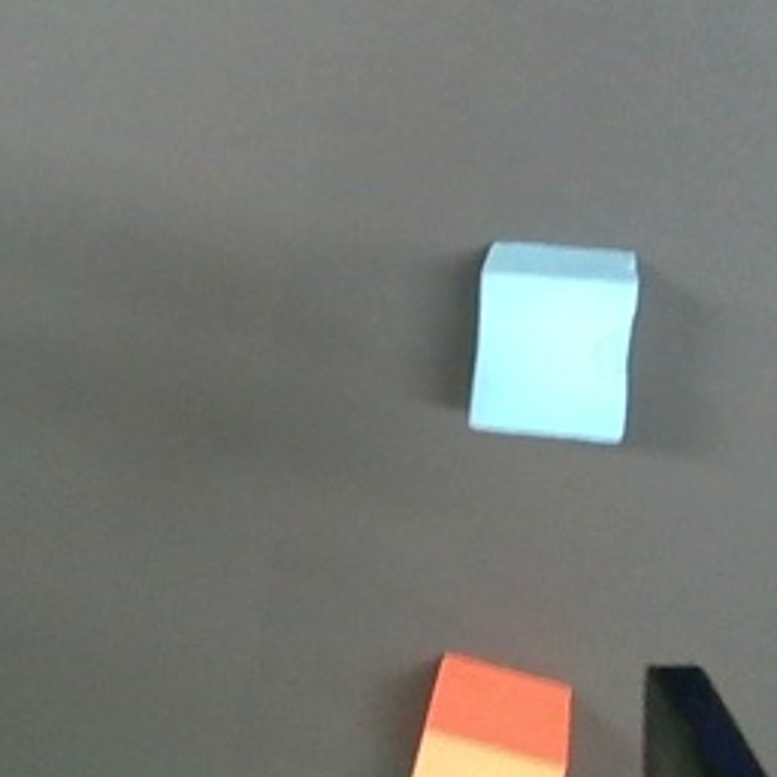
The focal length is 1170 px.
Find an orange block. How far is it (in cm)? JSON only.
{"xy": [491, 760], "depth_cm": 48.1}
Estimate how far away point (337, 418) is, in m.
0.526
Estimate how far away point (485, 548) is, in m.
0.526
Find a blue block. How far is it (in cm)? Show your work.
Location: (560, 303)
Opposite edges: (546, 438), (562, 248)
Size in pixels = sqrt((562 - 546)**2 + (438 - 248)**2) = 191 px
True size ~ 7.6 cm
Distance = focal length * true size / size in pixels = 1170 * 7.6 / 191 = 46.6 cm
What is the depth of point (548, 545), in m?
0.520
